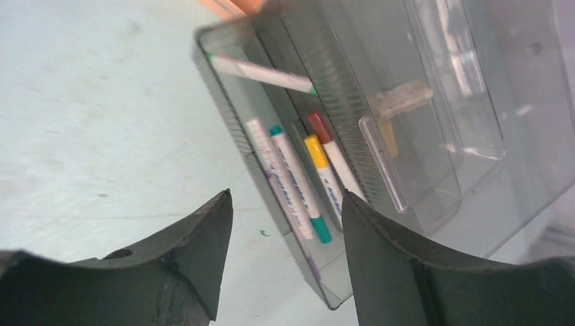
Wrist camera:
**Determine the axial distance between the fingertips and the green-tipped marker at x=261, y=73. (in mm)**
126 mm

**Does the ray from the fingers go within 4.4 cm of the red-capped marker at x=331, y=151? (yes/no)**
No

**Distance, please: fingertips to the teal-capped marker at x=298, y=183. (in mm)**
112 mm

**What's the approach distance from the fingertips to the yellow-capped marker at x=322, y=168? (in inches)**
3.3 in

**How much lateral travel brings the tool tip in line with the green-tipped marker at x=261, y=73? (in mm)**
Left by 21 mm

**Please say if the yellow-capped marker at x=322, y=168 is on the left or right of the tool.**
Right

